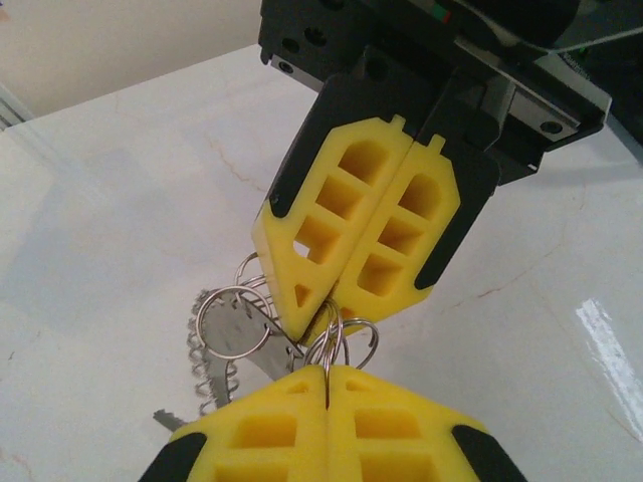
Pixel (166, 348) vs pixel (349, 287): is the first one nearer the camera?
no
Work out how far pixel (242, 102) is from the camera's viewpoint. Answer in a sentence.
It's roughly 45 cm from the lens.
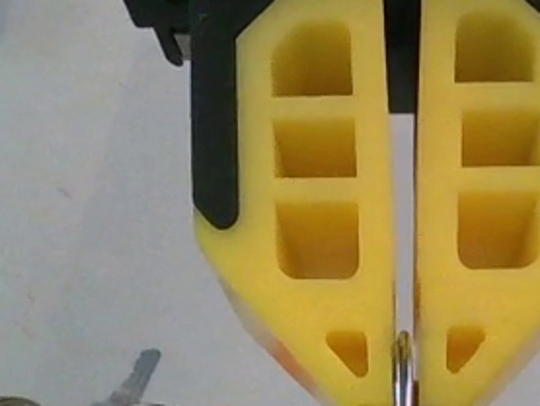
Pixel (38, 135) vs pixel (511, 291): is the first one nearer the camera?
no
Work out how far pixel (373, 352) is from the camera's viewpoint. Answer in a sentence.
It's roughly 10 cm from the lens.
